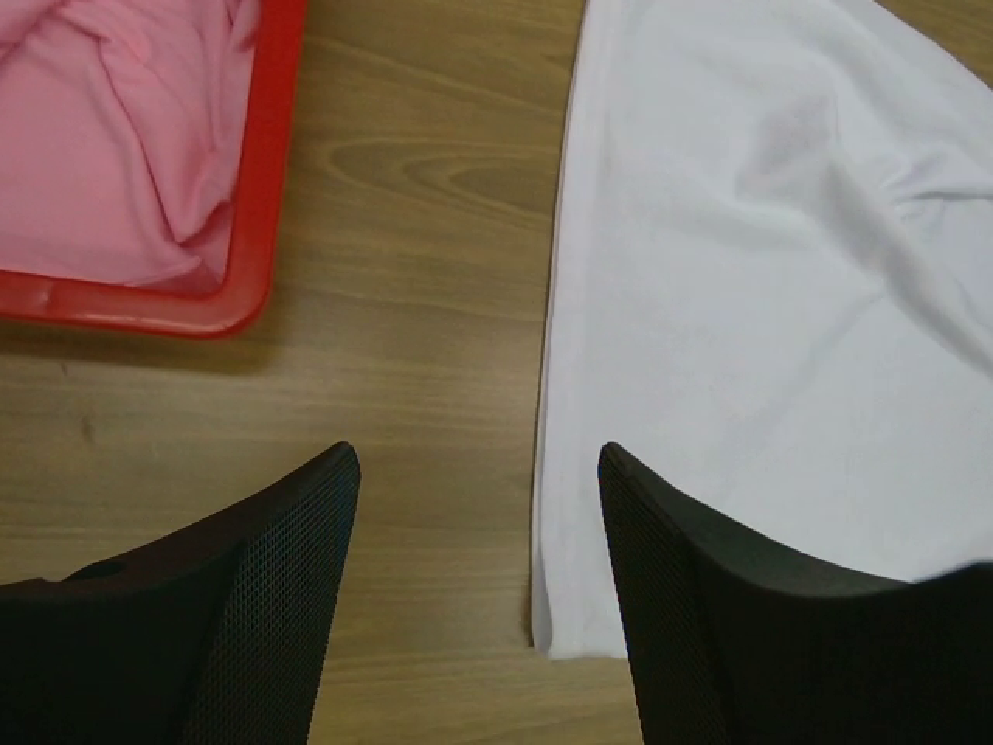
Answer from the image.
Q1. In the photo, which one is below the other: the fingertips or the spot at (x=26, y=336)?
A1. The fingertips.

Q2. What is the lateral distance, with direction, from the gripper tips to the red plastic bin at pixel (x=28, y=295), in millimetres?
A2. 130 millimetres left.

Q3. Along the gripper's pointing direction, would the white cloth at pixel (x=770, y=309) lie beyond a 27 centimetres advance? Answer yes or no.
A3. No.

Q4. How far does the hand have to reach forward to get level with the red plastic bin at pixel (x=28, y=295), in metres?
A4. 0.049 metres.

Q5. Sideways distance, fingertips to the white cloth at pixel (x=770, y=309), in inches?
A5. 6.4 inches right.

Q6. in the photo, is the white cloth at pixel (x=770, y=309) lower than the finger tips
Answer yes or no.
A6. No.

